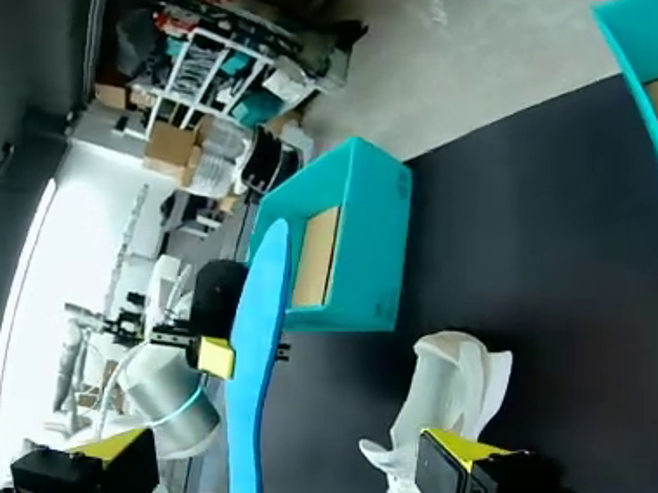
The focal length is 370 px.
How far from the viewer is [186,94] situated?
3613 millimetres

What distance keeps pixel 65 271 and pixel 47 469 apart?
192.86 inches

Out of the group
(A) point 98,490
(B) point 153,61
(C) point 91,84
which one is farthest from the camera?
(C) point 91,84

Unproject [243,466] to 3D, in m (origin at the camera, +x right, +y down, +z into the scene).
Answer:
(-0.054, 0.143, 0.204)

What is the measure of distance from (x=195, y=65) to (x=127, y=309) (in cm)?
267.5

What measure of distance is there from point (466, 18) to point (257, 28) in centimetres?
176.5

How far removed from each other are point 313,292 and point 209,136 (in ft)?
7.864

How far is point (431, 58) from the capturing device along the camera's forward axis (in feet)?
6.985

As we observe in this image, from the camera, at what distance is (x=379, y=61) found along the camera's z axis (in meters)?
2.698

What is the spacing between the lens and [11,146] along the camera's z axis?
3.328m

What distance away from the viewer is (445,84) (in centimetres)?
193.8

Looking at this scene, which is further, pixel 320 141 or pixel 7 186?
pixel 7 186

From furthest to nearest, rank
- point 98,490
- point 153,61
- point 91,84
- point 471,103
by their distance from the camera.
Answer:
point 91,84
point 153,61
point 471,103
point 98,490

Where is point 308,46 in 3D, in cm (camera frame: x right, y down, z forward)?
(-13.7, -182.5, 295.0)

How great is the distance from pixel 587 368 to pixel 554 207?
201 mm

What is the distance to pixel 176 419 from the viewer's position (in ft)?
1.293

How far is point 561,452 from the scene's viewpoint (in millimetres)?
282

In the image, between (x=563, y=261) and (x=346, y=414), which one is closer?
(x=563, y=261)

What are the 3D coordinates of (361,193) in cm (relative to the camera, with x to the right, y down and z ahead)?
(5.2, -8.4, 56.9)

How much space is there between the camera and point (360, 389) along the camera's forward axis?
1.889 feet

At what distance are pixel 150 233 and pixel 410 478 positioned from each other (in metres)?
4.605

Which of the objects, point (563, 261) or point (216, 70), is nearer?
point (563, 261)

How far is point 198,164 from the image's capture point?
8.723 ft
